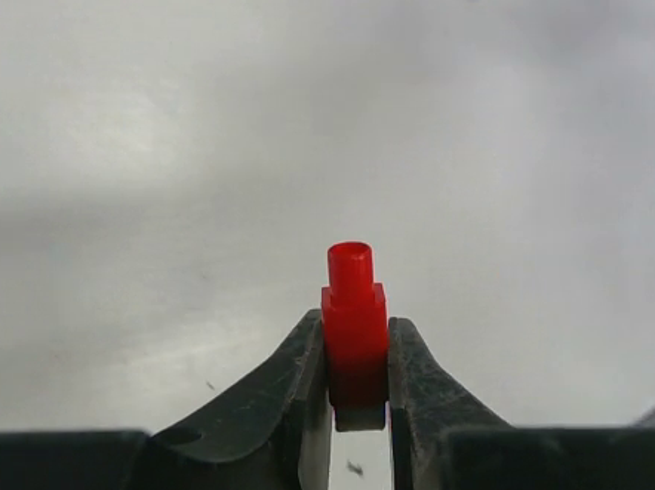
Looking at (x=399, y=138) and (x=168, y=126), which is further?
(x=399, y=138)

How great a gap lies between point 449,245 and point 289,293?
10.2 centimetres

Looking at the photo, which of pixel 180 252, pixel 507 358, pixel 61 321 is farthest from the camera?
pixel 507 358

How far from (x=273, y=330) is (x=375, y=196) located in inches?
3.21

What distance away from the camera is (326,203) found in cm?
26.6

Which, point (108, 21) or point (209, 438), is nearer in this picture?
point (209, 438)

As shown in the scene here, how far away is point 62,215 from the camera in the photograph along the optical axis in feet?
0.674

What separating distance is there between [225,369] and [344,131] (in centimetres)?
11.8

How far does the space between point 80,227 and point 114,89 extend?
5.0cm

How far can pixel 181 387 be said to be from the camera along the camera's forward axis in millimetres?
232

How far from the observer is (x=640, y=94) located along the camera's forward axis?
423mm

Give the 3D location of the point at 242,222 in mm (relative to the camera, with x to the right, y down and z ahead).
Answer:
(-34, -9, 243)

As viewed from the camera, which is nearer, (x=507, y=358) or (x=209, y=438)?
(x=209, y=438)

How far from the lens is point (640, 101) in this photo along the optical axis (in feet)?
1.390

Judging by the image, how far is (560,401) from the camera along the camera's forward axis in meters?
0.383

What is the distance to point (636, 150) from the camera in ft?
1.390

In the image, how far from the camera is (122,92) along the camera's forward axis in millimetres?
214

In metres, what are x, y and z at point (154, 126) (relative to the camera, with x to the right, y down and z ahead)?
(-0.063, -0.043, 0.221)

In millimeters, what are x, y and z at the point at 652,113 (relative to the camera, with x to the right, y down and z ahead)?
(256, -105, 436)

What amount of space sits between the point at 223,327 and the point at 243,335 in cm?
1.0

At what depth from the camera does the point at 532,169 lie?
0.351m

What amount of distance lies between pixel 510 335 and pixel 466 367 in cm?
4.2

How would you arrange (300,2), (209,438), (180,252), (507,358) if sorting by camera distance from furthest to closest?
(507,358) > (300,2) > (180,252) > (209,438)
